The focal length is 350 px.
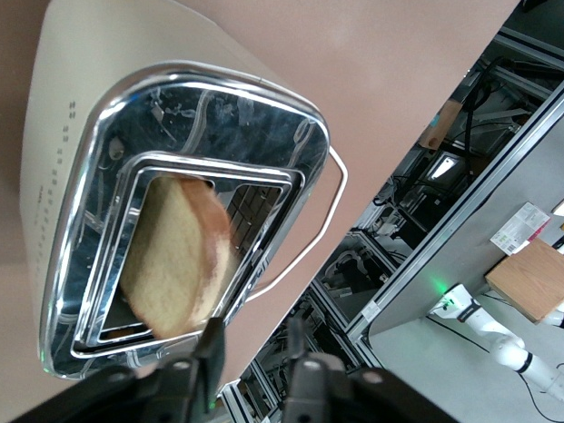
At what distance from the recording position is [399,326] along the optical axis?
5.285 feet

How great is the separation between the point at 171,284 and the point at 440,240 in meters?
1.101

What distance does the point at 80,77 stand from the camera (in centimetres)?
17.5

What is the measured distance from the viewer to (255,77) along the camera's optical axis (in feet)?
0.614

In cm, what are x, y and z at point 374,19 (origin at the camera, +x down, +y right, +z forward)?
(-22.5, 10.9, 40.8)

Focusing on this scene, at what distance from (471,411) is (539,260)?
2.686 feet

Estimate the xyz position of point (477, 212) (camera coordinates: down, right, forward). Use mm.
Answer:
(4, 614, 1098)

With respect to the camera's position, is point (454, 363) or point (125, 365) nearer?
point (125, 365)

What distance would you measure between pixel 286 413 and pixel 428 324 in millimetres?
1805

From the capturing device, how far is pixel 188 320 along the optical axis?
210mm

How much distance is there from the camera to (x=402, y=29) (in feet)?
1.445

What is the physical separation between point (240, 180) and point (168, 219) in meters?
0.047

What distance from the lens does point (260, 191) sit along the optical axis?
0.243m

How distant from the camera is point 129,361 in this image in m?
0.271

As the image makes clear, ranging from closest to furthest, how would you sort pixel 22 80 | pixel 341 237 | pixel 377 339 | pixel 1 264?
pixel 22 80 < pixel 1 264 < pixel 341 237 < pixel 377 339

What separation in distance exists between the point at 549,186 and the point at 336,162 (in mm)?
1201

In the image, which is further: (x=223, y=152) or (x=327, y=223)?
(x=327, y=223)

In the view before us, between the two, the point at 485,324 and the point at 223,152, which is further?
the point at 485,324

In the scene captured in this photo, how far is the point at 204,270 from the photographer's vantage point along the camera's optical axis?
193 millimetres

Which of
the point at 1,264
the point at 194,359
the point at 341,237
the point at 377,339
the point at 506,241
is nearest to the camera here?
the point at 194,359

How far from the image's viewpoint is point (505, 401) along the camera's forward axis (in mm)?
1447

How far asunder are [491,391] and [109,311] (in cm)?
172.8

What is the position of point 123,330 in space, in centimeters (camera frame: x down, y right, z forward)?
(8.7, -11.5, 25.5)
